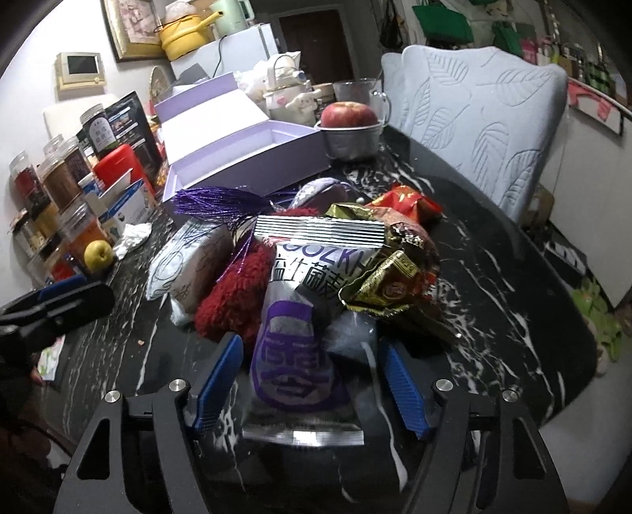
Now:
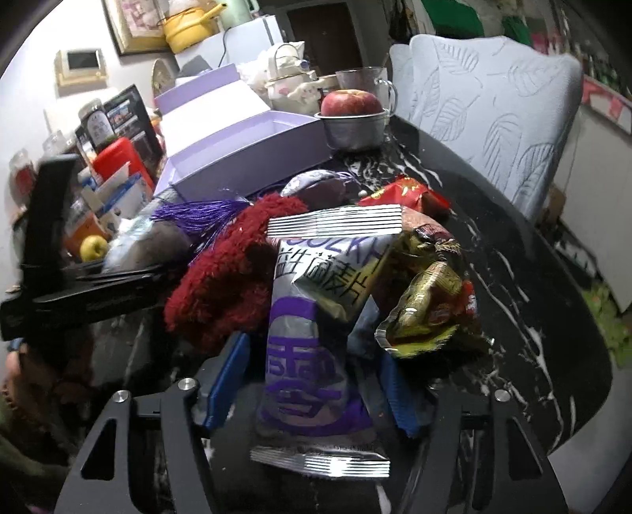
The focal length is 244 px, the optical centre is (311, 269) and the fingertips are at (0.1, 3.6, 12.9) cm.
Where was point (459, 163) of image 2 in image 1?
[450, 170]
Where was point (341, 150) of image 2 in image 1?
[339, 159]
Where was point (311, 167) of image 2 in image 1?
[311, 175]
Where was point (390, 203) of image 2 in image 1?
[388, 209]
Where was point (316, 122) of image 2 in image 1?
[316, 133]
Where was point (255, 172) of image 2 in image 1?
[258, 180]
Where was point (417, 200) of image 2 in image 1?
[412, 206]
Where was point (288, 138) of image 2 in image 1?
[290, 148]
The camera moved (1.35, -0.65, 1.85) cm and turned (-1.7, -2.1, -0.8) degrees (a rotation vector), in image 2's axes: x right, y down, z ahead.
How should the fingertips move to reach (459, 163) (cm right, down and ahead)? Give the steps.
Same point in image 1: (450, 170)
Lens distortion: too large to triangulate
Depth by eye ≈ 23.4 cm
Right of the camera ≈ 18.0 cm
Down from the camera ≈ -12.8 cm
From the fingertips = (right, down, depth) − fingertips = (18.0, -12.8, 23.4) − (0.1, 3.6, 12.9) = (17.9, -16.4, 10.5) cm
If I closed now, would that point be between the fingertips? no
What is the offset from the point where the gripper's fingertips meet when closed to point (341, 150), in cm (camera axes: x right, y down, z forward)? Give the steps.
Same point in image 1: (339, 159)
Lens distortion: small
With the camera's turn undone = (339, 159) rotated by (1.7, 2.1, 0.8) degrees = (350, 150)
Parallax in x = 350 − 341 = 9 px, too small to triangulate
Depth by eye ≈ 28.8 cm
Right of the camera ≈ 3.9 cm
Down from the camera ≈ -15.5 cm
From the fingertips = (right, down, depth) − fingertips = (3.9, -15.5, 28.8) − (0.1, 3.6, 12.9) = (3.8, -19.1, 15.9) cm
If I closed now, would that point be between the fingertips? no
